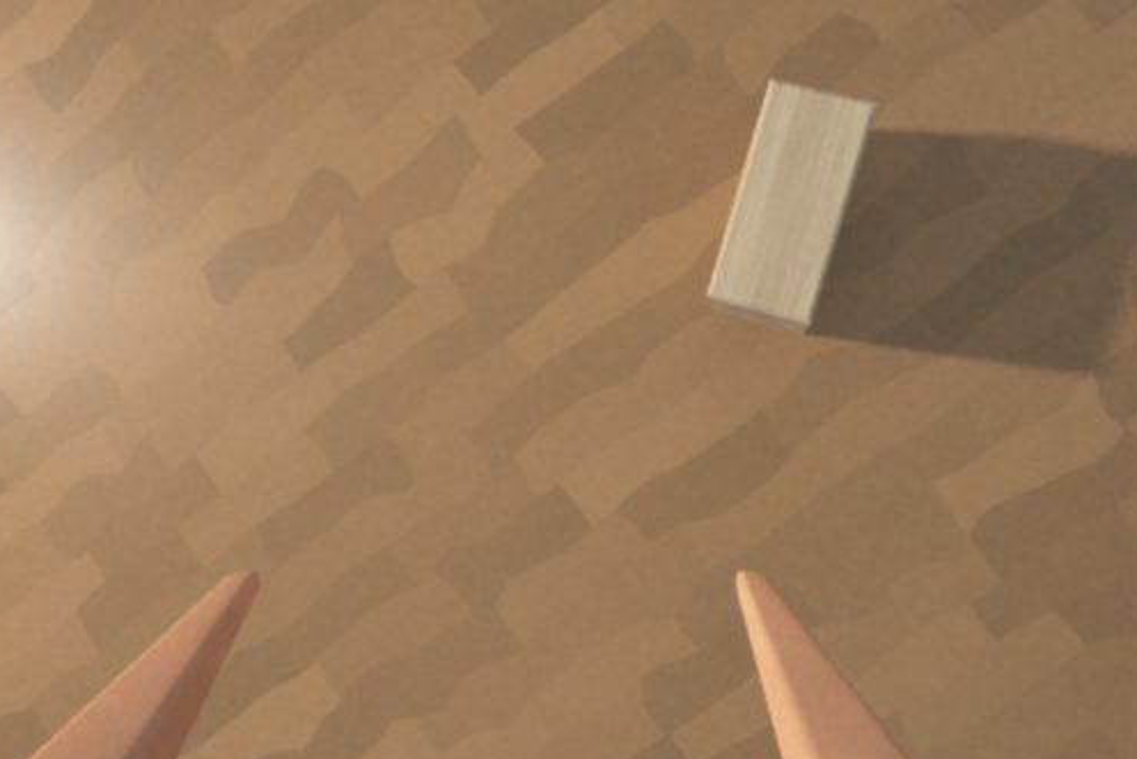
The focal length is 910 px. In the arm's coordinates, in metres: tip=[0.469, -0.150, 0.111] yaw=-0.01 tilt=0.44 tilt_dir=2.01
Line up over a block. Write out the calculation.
Block: at (789, 205)
Spot straight below the gripper: (628, 481)
Offset right in the image ≈ 0.050 m
Offset up in the image ≈ 0.083 m
Image right, in the arm's axes = (cos(yaw), sin(yaw)) = (cos(-0.01), sin(-0.01)) = (1.000, -0.010)
Image up, in the arm's axes = (-sin(yaw), cos(yaw)) = (0.010, 1.000)
Move = offset right × image right + offset up × image up = 0.050 × (1.000, -0.010) + 0.083 × (0.010, 1.000) = (0.051, 0.083) m
Goal = tip + move = (0.469, -0.150) + (0.051, 0.083) = (0.520, -0.067) m
Length of the move = √(0.051² + 0.083²) = 0.097 m
Lined up to begin with (within 0.02 m)? 0.097 ≥ 0.02, so no
